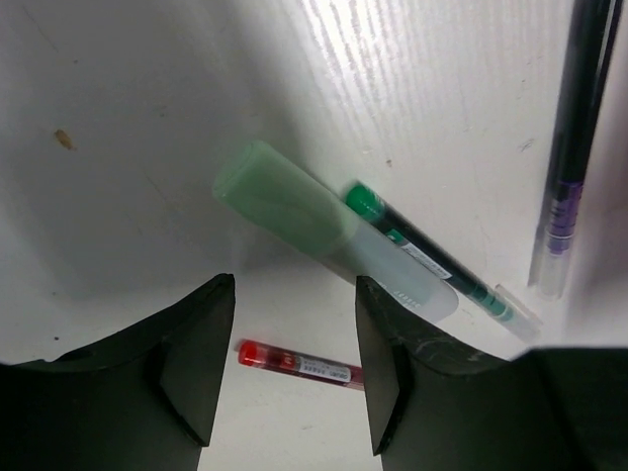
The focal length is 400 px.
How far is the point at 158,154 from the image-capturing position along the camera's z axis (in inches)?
4.76

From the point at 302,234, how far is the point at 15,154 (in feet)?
0.295

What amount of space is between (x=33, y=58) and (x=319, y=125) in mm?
79

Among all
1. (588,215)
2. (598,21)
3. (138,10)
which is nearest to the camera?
(138,10)

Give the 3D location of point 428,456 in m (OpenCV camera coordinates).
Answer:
(0.019, 0.037, 0.065)

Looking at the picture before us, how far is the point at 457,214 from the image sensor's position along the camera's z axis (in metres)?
0.159

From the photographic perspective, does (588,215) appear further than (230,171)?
Yes

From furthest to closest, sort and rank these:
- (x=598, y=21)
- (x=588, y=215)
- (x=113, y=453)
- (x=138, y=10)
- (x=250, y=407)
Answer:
(x=250, y=407) > (x=588, y=215) > (x=598, y=21) > (x=138, y=10) > (x=113, y=453)

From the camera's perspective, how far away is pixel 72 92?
0.348 feet

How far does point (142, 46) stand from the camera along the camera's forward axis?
10.3 cm

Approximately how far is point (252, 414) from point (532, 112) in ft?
0.640

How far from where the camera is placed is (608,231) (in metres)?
0.183

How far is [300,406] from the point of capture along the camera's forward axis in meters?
0.220

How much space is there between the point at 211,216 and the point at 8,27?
7.3 cm

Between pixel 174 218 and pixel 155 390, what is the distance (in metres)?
0.072

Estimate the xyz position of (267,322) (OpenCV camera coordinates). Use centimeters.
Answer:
(-2.1, 3.9, 17.5)

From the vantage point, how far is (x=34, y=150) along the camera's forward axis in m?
0.113

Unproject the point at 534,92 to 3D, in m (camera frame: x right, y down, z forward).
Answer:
(0.074, -0.048, 0.134)

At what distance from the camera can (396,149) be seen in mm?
136

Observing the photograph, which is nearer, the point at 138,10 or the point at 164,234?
the point at 138,10

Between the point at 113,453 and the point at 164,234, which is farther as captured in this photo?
the point at 164,234

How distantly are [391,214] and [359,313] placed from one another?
0.042 metres

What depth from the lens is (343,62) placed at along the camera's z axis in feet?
0.380
